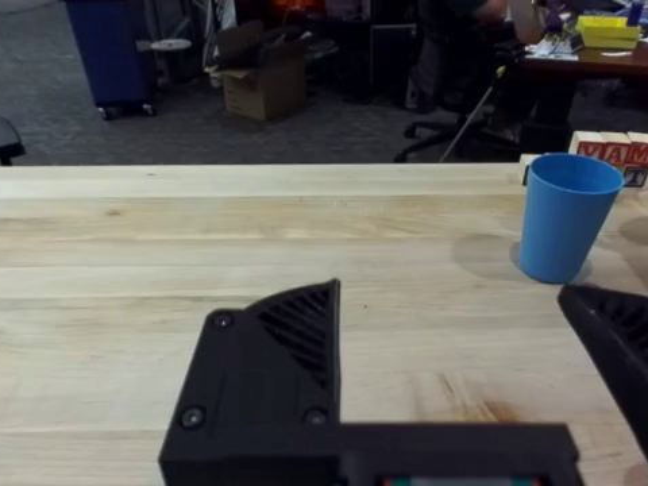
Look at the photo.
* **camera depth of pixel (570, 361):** 37.6cm
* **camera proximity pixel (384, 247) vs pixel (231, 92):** pixel (384, 247)
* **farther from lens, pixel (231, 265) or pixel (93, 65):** pixel (93, 65)
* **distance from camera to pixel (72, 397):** 36.2cm
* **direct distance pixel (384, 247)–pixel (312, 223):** 8.9cm
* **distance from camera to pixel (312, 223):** 54.7cm
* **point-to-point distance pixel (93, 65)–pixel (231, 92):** 85.4cm
